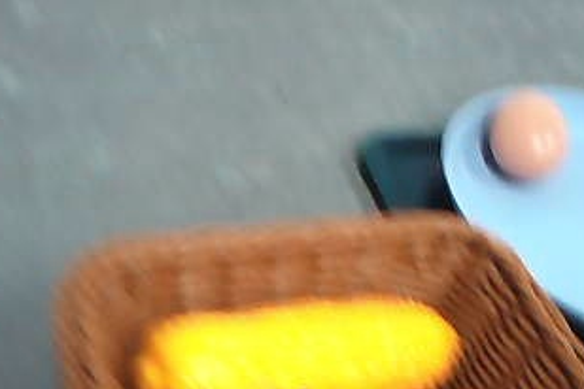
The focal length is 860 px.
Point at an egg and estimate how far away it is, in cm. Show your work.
Location: (530, 133)
Edges: (488, 134), (567, 134)
Apparent span = 567 − 488 = 79 px
Actual span ≈ 4.6 cm
Distance from the camera = focal length × actual span ÷ apparent span = 860 × 4.6 ÷ 79 = 50.1 cm
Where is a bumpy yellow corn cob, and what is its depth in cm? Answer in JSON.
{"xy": [365, 355], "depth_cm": 33.0}
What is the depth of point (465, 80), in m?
0.600
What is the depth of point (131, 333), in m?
0.331
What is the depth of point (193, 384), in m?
0.301
